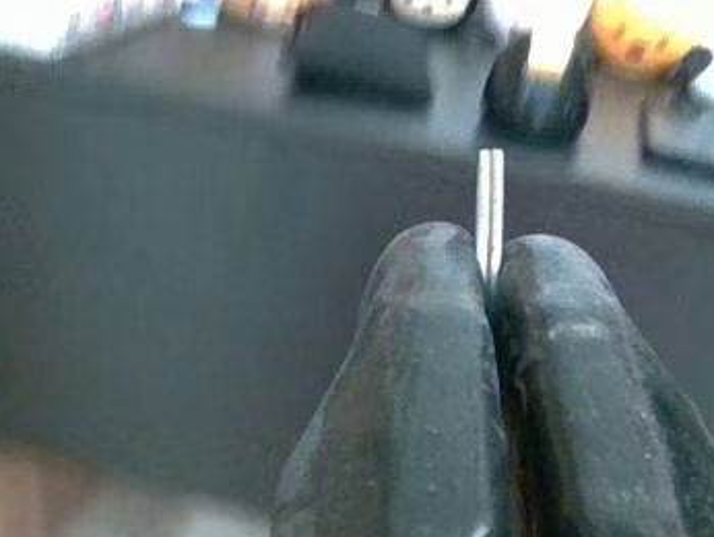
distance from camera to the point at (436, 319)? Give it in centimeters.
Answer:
around 7.0 centimeters
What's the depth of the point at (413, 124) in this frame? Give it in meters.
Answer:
around 0.540 meters
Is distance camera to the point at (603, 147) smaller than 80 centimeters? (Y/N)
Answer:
Y
